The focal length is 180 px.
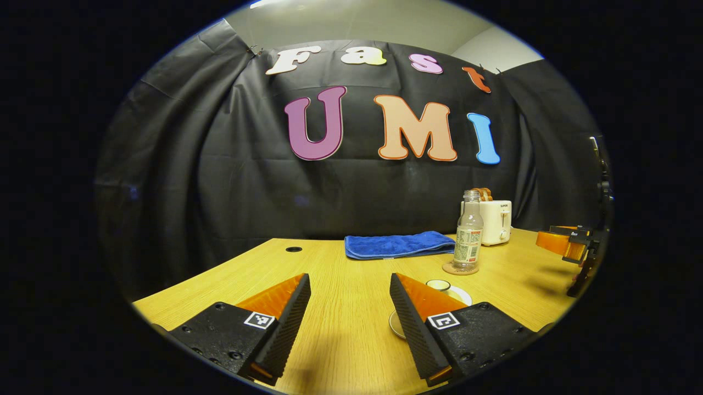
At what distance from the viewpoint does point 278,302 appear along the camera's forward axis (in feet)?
0.30

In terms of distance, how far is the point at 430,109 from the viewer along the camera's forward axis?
1.876ft

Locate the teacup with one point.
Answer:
(440,287)

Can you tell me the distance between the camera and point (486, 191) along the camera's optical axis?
1.528 feet

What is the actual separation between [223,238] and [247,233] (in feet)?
0.35

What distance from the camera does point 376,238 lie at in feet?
1.88

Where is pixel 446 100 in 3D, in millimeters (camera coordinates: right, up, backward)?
(433, 513, -573)

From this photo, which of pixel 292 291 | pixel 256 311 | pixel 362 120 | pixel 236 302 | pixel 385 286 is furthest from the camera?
pixel 362 120

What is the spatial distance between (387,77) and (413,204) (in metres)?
0.65

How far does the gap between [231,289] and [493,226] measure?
2.251ft

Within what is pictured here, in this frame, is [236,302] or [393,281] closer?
[393,281]

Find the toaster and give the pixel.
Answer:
(497, 220)

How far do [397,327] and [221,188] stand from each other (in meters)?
0.69

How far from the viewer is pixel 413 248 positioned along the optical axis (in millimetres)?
453

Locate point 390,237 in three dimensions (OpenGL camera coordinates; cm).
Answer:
(13.7, -13.6, -57.2)

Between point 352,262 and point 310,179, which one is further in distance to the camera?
point 310,179

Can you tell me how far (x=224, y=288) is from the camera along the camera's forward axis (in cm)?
22.1

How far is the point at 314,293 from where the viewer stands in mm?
266

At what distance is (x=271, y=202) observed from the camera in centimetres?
62.8

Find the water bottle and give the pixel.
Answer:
(469,233)
